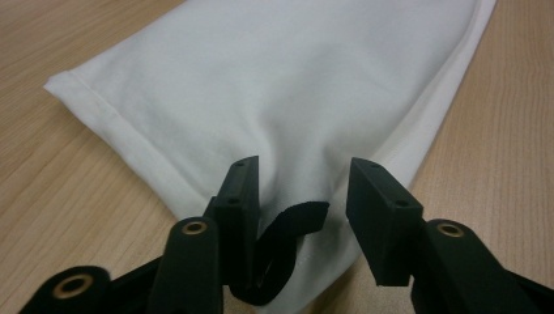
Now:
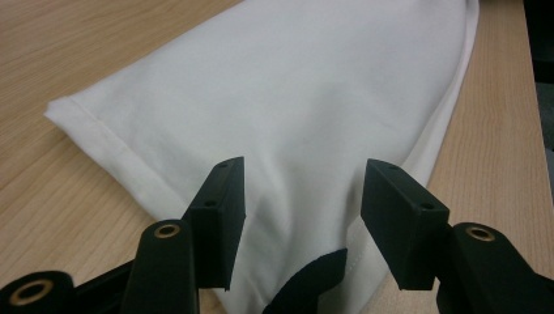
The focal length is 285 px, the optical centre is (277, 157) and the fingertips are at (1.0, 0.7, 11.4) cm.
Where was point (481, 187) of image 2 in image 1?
[530, 144]
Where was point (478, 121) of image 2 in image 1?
[522, 74]
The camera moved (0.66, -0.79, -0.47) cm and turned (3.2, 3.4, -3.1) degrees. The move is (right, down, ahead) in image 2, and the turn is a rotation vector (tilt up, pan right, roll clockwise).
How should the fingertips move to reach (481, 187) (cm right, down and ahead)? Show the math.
Match in image 1: (530, 144)
Lens distortion: small
Without the rotation = (530, 144) rotated by (-3.2, -3.4, 3.1) degrees = (501, 173)
Shift in x = 501 - 481 = 20 px
Pixels from centre = 501 - 277 = 224 px
Depth = (focal length * move right - pixels from centre * move ahead) / shift = (285 * 0.66 - 224 * (-0.47)) / 20 = (188.1 - (-105.28)) / 20 = 293.38 / 20 = 14.7 cm
Right of the camera ~ 10.7 cm
Down from the camera ~ 1.6 cm
Offset = (right, down, depth) - fingertips = (10.7, 1.6, 14.7) - (1.0, 0.7, 11.4) = (9.7, 0.9, 3.3) cm
Would the fingertips close on that exact spot? no
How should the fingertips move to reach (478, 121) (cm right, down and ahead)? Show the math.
Match in image 1: (522, 74)
Lens distortion: small
Without the rotation = (522, 74) rotated by (-3.2, -3.4, 3.1) degrees = (495, 107)
Shift in x = 495 - 478 = 17 px
Pixels from centre = 495 - 277 = 218 px
Depth = (focal length * move right - pixels from centre * move ahead) / shift = (285 * 0.66 - 218 * (-0.47)) / 17 = (188.1 - (-102.46)) / 17 = 290.56 / 17 = 17.1 cm
Right of the camera ~ 12.3 cm
Down from the camera ~ -2.2 cm
Offset = (right, down, depth) - fingertips = (12.3, -2.2, 17.1) - (1.0, 0.7, 11.4) = (11.3, -2.9, 5.7) cm
Would the fingertips close on that exact spot? no
